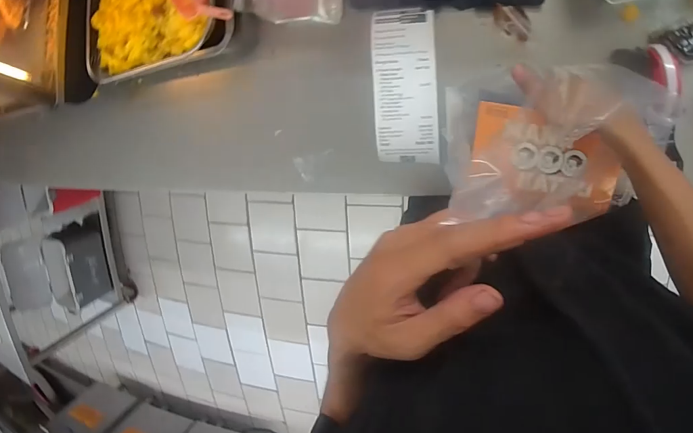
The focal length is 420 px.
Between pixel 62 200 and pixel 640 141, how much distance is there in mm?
1860

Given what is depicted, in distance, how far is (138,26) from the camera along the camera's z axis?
0.560 meters

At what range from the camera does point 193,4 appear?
488 millimetres

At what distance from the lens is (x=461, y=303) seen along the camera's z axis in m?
0.212

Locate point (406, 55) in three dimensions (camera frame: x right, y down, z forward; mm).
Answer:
(71, -200, 486)

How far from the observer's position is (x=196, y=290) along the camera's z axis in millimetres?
1699

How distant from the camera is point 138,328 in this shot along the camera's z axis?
1.909 metres

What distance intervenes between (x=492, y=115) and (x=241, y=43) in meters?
0.397

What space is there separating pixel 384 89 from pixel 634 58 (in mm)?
336

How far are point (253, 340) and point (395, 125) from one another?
1453mm

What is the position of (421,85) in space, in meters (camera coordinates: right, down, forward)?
(0.091, -0.162, 0.493)

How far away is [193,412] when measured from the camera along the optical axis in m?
2.041

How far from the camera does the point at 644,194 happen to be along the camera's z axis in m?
0.298

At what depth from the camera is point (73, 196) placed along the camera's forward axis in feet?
4.964

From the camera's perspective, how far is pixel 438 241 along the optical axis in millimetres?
208

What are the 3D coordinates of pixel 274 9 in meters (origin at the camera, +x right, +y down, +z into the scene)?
(-0.114, -0.291, 0.542)
